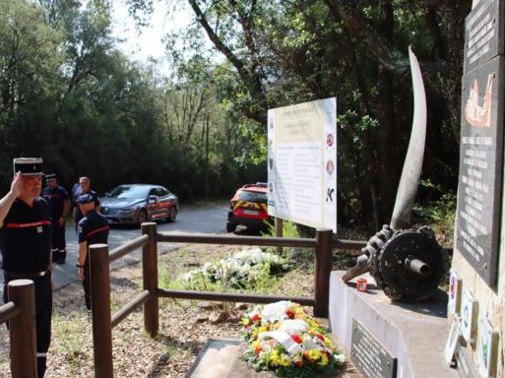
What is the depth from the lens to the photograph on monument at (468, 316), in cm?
277.3
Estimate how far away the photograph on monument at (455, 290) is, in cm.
323.8
